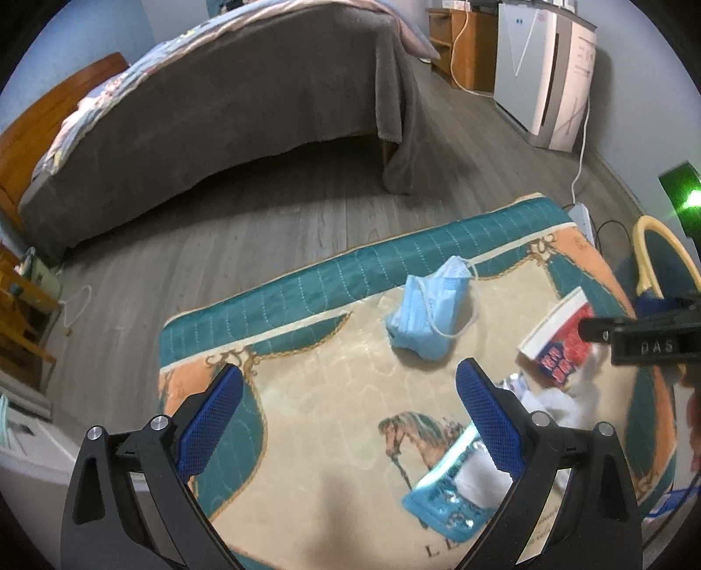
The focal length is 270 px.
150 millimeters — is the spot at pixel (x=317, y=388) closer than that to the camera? no
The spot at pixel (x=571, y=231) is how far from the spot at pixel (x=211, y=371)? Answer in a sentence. It's about 420 millimeters.
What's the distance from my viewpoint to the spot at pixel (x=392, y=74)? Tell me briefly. Depth: 415 millimeters.
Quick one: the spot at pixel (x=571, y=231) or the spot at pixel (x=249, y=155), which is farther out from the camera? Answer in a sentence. I think the spot at pixel (x=249, y=155).
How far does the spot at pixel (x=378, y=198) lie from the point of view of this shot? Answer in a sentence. Its depth is about 650 millimeters.
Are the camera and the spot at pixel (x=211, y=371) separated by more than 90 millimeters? yes
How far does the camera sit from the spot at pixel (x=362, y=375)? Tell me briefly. Close to 208 millimeters.
